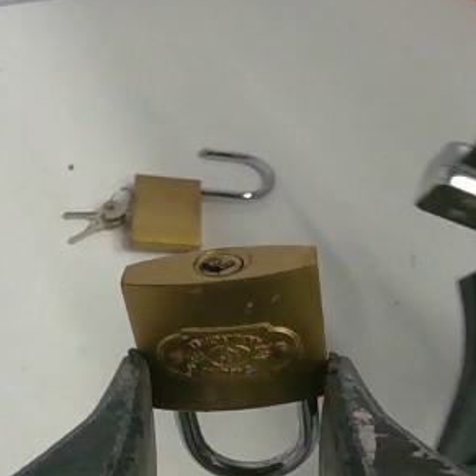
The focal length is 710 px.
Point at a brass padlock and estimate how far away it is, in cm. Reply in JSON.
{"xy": [226, 321], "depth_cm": 13.1}
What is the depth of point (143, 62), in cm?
63.3
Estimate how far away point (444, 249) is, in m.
0.562
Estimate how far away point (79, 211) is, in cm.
51.9
